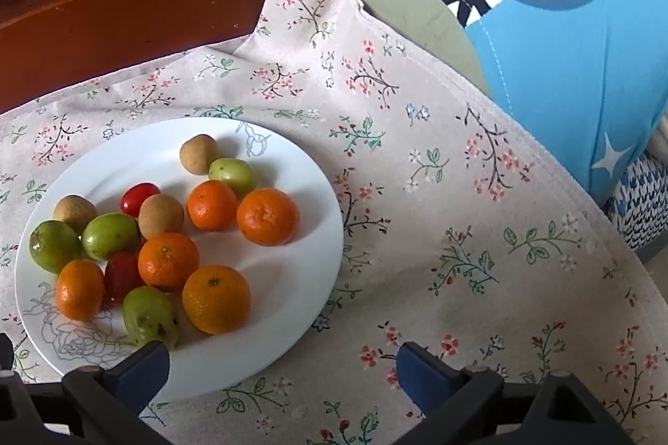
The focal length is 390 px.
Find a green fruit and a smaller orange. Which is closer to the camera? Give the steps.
Green fruit: pixel (55, 244), depth ≈ 19.5 cm
Smaller orange: pixel (213, 203), depth ≈ 21.9 cm
Compare the depths: 19.5 < 21.9
Answer: green fruit
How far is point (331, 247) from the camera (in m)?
0.216
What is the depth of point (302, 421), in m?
0.176
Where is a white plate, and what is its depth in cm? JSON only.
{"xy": [292, 279], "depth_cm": 20.9}
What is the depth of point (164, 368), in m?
0.125
